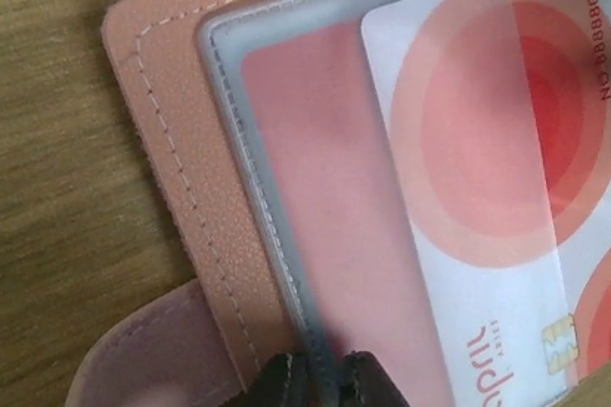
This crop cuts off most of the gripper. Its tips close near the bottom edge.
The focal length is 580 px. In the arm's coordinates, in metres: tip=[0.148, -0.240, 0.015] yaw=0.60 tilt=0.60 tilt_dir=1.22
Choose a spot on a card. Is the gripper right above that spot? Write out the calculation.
Card: pixel (499, 70)
Where the gripper would land: (319, 388)
Offset right in the picture ~ 0.033 m
Offset up in the picture ~ 0.052 m
Picture right, in the arm's axes = (cos(yaw), sin(yaw)) = (cos(0.60), sin(0.60)) = (0.825, 0.565)
Picture up, in the arm's axes = (-sin(yaw), cos(yaw)) = (-0.565, 0.825)
Move = offset right * picture right + offset up * picture up = 0.033 * (0.825, 0.565) + 0.052 * (-0.565, 0.825) = (-0.002, 0.062) m
Goal = tip + move = (0.148, -0.240) + (-0.002, 0.062) = (0.146, -0.178) m
Length of the move = sqrt((-0.002)**2 + 0.062**2) = 0.062 m
Lined up (within 0.02 m)? 0.062 >= 0.02, so no
